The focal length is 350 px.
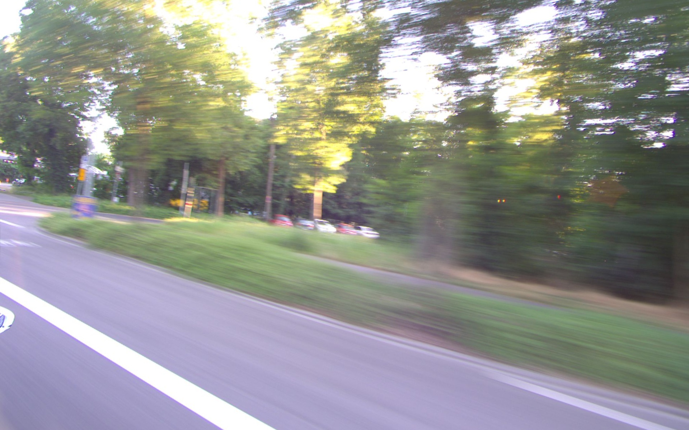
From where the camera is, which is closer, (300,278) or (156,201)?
(300,278)

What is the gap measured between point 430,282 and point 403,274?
620 cm

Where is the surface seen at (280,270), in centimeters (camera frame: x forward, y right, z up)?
(718, -133, -89)

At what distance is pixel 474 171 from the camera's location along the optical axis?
41.4 ft

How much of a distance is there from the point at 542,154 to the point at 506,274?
7.39 metres

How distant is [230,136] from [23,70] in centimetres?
2357

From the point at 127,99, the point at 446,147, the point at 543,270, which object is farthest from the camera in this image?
the point at 543,270

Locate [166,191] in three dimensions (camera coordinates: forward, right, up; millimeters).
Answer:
(37413, -18978, 3414)

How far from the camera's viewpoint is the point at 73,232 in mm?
10870

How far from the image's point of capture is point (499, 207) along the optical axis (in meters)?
12.2

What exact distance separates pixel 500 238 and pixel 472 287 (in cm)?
242

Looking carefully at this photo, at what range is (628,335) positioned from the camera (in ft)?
16.1

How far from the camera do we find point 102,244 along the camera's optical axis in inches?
375

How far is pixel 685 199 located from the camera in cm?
1039

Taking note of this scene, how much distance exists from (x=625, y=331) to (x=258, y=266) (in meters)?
6.09

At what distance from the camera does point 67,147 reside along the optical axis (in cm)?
3583

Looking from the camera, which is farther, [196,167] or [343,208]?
[343,208]

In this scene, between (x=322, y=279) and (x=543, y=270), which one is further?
(x=543, y=270)

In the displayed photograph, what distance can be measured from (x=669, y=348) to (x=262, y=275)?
6.31 meters

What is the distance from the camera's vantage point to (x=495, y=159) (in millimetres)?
12084

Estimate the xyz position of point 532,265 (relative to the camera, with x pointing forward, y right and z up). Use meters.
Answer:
(14.68, 7.71, -1.62)

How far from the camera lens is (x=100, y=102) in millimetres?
11032

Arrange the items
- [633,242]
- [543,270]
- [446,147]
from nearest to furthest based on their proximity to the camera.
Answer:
[446,147], [633,242], [543,270]
